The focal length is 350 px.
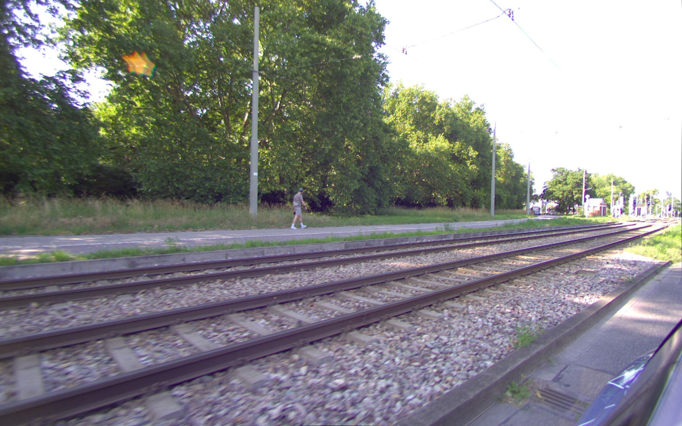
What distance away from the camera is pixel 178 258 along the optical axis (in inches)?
306

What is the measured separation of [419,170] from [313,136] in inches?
1348

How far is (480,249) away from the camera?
11467 mm

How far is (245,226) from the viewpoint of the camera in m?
14.4

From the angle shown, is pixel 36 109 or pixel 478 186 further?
pixel 478 186

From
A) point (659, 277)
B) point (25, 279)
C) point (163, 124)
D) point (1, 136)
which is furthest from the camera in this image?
point (163, 124)

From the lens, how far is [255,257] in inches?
350

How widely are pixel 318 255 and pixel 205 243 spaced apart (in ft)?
10.1

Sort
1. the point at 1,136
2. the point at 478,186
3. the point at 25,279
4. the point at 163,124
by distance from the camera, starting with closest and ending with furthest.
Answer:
the point at 25,279, the point at 1,136, the point at 163,124, the point at 478,186

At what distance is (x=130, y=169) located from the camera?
2876 centimetres

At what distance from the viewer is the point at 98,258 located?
6858 mm

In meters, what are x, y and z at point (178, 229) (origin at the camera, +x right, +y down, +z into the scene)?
(-5.58, 0.71, 12.46)

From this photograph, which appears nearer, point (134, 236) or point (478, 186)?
point (134, 236)

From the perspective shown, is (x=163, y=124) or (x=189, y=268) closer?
(x=189, y=268)

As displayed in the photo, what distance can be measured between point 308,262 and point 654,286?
7184 mm

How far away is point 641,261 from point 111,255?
1353 centimetres

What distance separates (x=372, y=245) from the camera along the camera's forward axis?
39.7 ft

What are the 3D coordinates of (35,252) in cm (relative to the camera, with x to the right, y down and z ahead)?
(-601, 85, 705)

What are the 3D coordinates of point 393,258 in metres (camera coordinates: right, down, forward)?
(1.45, 1.23, 9.05)

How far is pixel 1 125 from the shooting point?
15.2m

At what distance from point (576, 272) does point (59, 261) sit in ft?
34.3

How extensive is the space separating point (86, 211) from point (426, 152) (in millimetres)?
43942

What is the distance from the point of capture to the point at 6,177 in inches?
881
